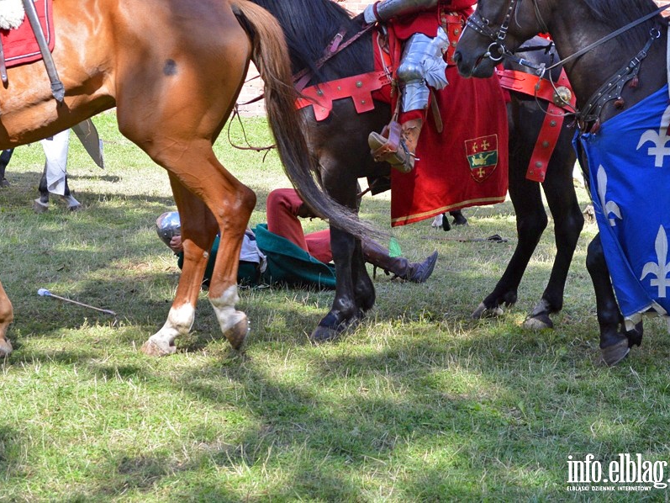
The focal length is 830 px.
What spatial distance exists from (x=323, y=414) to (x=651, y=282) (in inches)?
66.3

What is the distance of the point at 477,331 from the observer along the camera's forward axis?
5045 millimetres

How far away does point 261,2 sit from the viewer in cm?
471

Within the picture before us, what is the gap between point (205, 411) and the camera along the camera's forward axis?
3671 mm

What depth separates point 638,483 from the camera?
10.1 feet

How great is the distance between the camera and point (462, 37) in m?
4.31

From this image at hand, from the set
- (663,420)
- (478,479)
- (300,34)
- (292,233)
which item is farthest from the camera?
(292,233)

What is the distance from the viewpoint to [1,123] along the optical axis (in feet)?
13.8

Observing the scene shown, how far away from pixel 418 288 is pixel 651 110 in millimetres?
2577

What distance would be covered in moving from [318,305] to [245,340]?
117 cm

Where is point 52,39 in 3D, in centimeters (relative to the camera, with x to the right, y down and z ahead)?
(-139, -104, 407)

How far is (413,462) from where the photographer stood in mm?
3226

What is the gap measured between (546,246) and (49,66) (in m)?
5.21

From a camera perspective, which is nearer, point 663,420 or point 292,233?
point 663,420

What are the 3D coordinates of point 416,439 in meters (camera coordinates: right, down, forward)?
(0.34, 0.78, 3.44)

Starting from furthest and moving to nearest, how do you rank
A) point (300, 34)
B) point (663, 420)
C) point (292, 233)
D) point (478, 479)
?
point (292, 233)
point (300, 34)
point (663, 420)
point (478, 479)

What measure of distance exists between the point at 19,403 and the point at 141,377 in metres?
0.61

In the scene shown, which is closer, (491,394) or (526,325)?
(491,394)

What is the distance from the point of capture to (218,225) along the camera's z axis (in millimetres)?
4385

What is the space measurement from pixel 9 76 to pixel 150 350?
5.16ft

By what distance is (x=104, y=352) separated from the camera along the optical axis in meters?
4.45

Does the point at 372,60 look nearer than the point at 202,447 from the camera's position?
No

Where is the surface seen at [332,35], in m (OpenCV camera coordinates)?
(-0.01, -1.25, 4.79)
